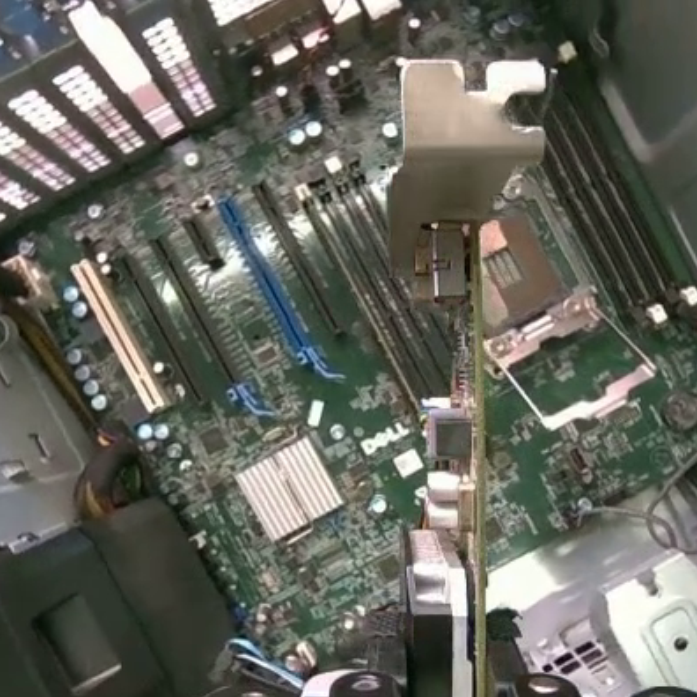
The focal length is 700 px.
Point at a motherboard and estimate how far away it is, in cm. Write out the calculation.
Pixel: (233, 321)
Endpoints: (260, 78), (503, 564)
Span in the image = sqrt((503 - 260)^2 + (564 - 78)^2) = 543 px
Real span ≈ 29.3 cm
Distance = focal length * real span / span in the image = 700 * 29.3 / 543 = 37.8 cm
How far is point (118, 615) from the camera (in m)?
0.26
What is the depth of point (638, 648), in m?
0.30
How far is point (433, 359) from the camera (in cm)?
37.1
